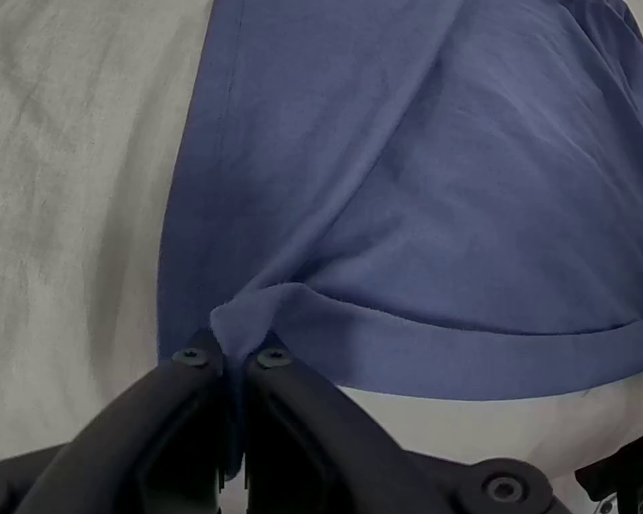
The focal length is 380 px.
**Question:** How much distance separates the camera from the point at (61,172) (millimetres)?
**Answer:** The camera is 139 mm from the point at (61,172).

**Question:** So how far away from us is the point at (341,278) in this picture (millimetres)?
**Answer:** Looks like 169 mm.

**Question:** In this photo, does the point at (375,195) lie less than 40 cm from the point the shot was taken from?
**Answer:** Yep.

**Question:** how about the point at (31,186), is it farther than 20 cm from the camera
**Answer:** Nope.

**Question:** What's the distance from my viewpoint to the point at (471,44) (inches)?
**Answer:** Approximately 10.4 in.

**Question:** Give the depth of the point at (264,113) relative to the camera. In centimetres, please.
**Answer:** Somewhere near 18.0 cm.

